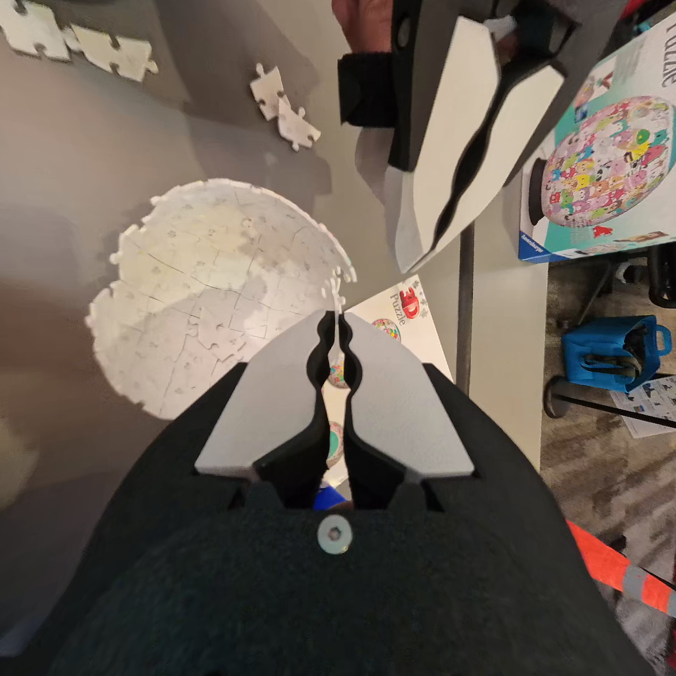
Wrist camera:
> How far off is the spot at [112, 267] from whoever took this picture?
roughly 7.5 inches
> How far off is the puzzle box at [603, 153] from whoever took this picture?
roughly 11.7 inches
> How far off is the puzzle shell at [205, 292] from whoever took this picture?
roughly 7.6 inches
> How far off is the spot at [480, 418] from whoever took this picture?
roughly 3.0 inches
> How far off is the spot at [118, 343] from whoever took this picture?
roughly 5.9 inches
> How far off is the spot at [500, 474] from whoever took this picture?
roughly 2.5 inches
